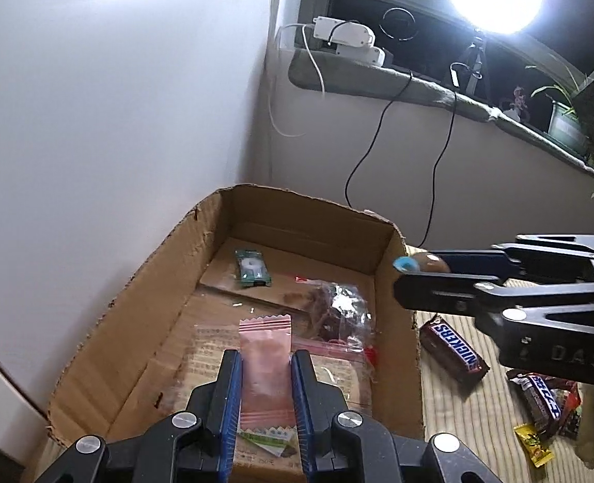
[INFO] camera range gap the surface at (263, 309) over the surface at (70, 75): 11.7 centimeters
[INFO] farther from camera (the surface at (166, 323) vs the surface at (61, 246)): the surface at (166, 323)
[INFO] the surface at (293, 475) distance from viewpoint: 12.0 centimeters
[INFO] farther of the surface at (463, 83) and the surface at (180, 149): the surface at (463, 83)
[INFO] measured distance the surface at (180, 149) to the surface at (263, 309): 19.2 centimeters
